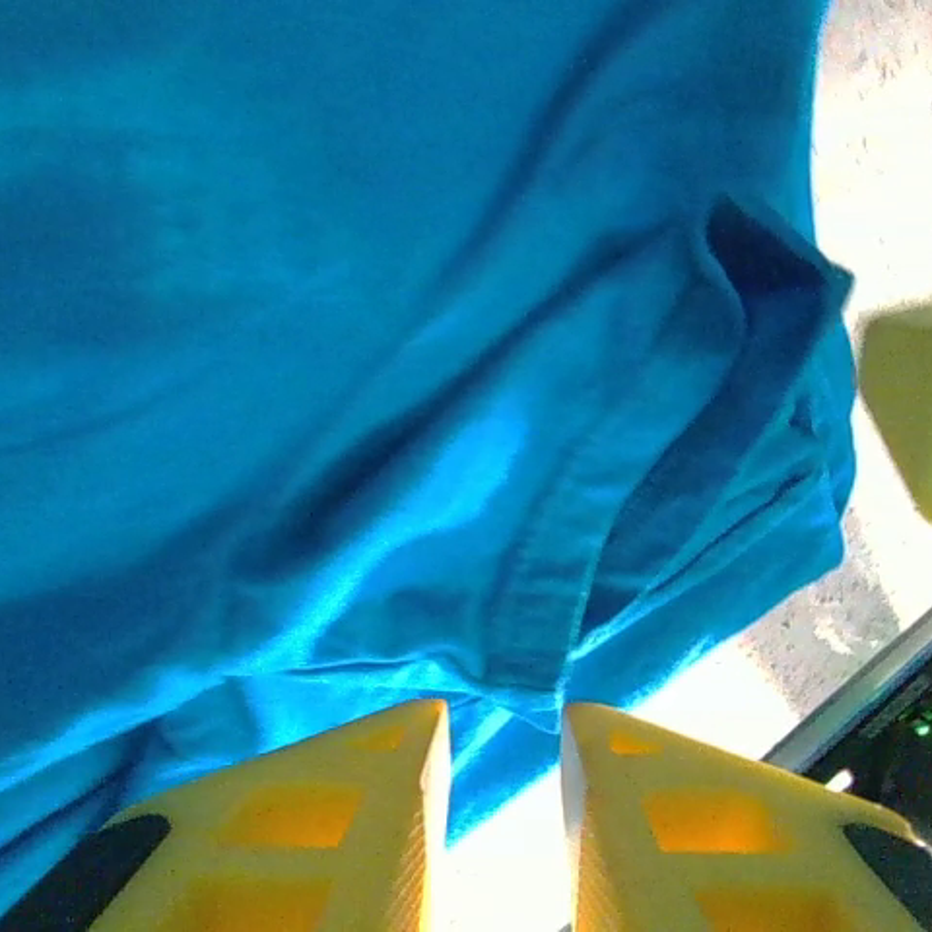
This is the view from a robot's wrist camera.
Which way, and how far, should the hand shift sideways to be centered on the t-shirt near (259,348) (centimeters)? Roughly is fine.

5 cm left

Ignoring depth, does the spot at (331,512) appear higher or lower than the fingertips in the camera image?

higher

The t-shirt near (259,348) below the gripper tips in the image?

no

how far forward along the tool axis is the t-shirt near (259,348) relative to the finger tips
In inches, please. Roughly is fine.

3 in

